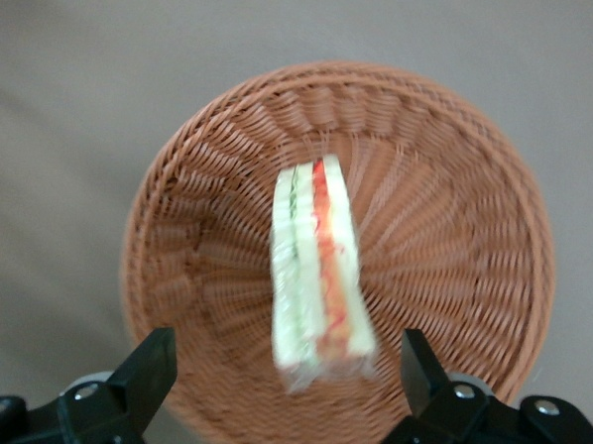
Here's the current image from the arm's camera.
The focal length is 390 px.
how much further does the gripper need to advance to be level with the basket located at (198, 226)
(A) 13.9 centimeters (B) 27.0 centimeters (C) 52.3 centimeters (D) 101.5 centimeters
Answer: A
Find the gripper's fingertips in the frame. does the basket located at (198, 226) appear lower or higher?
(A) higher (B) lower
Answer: A
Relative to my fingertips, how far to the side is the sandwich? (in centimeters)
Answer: 1.2 centimeters right
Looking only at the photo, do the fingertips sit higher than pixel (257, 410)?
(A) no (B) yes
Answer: B
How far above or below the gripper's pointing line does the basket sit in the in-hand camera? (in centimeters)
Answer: 1.8 centimeters up
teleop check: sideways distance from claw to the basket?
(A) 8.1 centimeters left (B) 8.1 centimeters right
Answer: A
